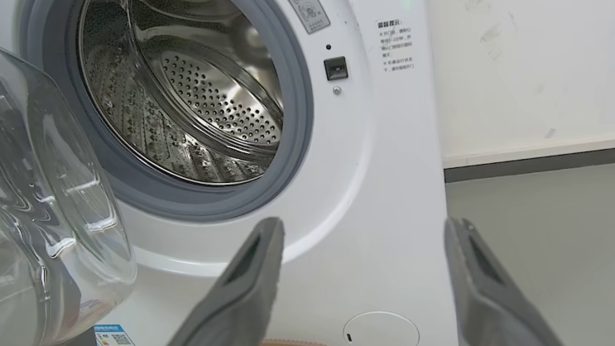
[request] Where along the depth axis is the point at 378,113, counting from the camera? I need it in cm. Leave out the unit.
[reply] 43.0
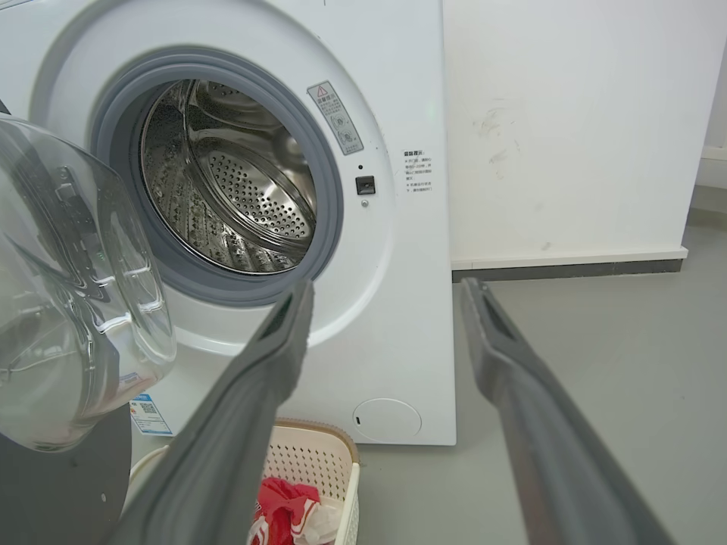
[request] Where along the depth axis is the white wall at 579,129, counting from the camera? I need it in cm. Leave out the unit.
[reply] 90.6
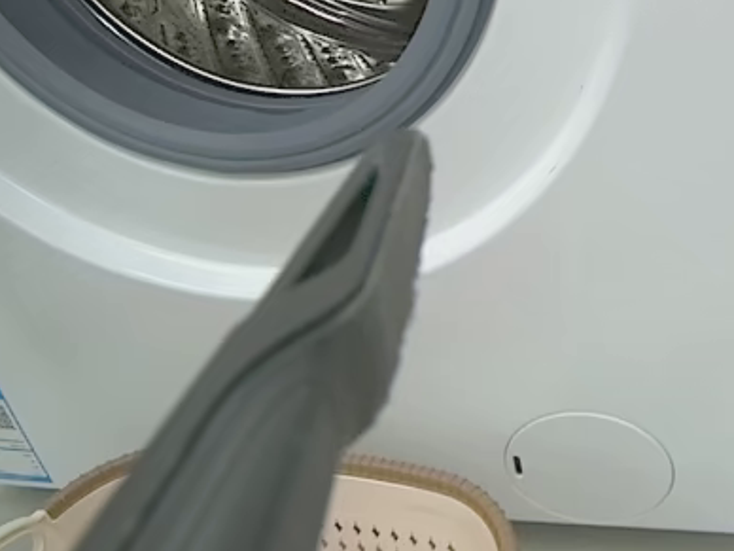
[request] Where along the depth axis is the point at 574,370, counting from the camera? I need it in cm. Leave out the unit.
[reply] 59.8
